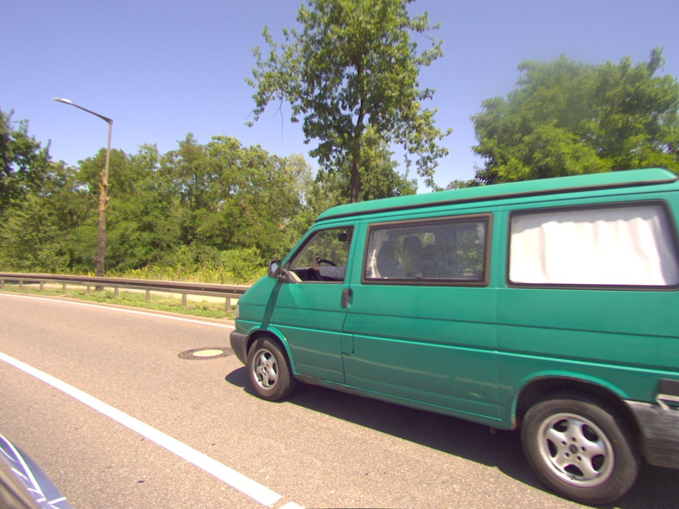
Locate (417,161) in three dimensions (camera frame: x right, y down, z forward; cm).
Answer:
(151, -174, 807)

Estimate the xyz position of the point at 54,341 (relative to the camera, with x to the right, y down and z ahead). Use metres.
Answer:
(-5.04, 1.50, 7.77)

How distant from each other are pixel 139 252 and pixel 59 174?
50.4 feet

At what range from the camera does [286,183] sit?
3288 cm

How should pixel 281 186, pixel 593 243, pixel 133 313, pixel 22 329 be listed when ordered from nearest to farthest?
1. pixel 593 243
2. pixel 22 329
3. pixel 133 313
4. pixel 281 186

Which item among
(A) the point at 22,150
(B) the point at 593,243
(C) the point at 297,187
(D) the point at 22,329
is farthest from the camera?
(C) the point at 297,187

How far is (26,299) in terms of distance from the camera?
16052 mm

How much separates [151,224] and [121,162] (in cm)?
755

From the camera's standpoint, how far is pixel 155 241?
109 ft

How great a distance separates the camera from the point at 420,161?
8.11 m

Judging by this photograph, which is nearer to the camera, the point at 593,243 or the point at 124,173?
the point at 593,243

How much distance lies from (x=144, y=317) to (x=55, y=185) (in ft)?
131

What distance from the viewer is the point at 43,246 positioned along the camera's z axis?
38421 mm

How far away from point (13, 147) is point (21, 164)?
121cm

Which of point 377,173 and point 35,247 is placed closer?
point 377,173

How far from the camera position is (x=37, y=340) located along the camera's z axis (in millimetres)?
7948

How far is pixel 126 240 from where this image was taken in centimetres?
3386

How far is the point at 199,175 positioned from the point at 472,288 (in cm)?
3373

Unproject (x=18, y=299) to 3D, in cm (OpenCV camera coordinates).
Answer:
(-1166, 159, 1597)

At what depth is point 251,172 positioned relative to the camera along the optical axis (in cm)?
3231

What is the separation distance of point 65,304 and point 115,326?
6091 millimetres

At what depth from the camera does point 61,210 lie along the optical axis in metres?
44.5

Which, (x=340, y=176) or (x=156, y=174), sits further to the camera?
(x=156, y=174)
